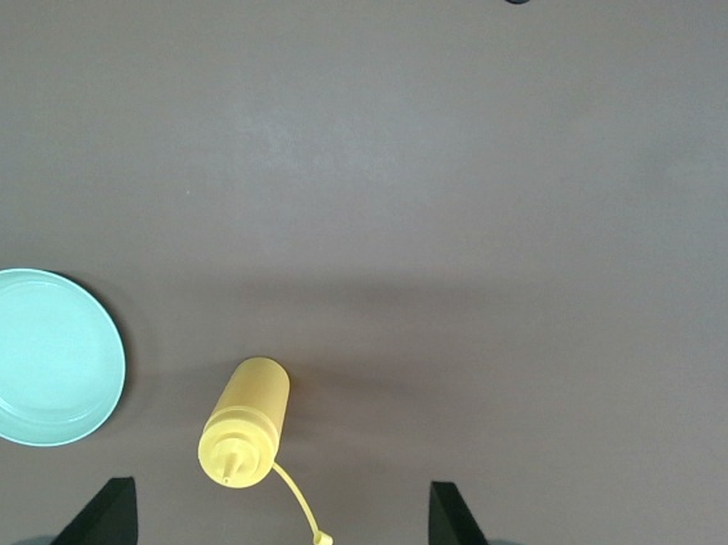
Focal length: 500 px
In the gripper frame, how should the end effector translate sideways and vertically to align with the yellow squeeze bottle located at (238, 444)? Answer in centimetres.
left by 5.2cm, then down by 7.0cm

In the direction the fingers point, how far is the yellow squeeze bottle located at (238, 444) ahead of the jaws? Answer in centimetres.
about 22.0cm

